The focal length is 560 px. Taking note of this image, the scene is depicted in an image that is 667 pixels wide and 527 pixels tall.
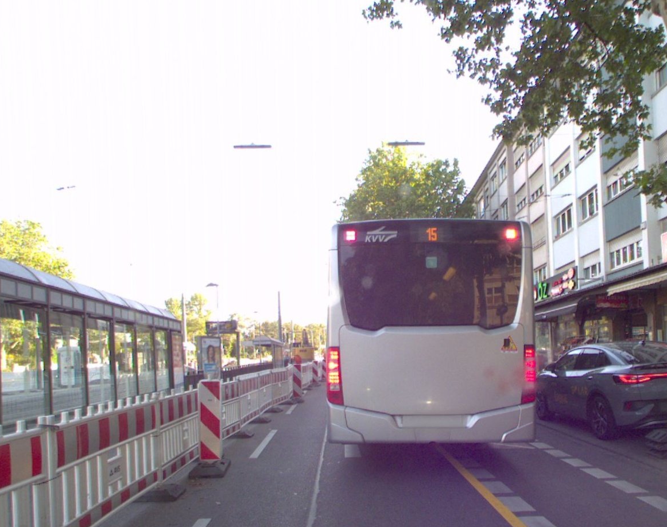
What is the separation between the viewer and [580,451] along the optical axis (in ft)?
25.3

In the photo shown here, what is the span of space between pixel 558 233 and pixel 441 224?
25626 millimetres

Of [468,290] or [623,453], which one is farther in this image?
[623,453]

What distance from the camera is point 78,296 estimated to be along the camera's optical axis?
34.4 ft

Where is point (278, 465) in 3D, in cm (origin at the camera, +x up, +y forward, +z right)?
(-266, 718, -72)

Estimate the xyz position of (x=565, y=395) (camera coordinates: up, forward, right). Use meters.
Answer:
(-2.47, 10.05, 4.44)

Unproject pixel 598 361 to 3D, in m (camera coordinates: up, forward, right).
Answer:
(-1.61, 8.96, 4.50)

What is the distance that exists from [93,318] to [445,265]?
8409mm

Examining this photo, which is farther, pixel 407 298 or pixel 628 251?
pixel 628 251

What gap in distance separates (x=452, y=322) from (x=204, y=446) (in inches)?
141

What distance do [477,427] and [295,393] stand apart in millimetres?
11761

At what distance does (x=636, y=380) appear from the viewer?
797 cm

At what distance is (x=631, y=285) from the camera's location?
1624cm

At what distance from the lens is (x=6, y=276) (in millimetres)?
8181

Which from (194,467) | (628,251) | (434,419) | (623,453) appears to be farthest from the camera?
(628,251)

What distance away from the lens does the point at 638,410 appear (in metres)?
7.89

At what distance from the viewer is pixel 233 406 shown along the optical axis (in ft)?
32.3

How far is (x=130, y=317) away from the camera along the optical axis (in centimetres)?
1302

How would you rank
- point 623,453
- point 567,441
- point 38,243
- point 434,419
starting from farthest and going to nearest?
point 38,243, point 567,441, point 623,453, point 434,419

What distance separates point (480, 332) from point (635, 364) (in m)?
3.52

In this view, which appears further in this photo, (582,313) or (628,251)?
(582,313)

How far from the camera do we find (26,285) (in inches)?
342

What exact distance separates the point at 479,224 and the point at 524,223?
0.53 m
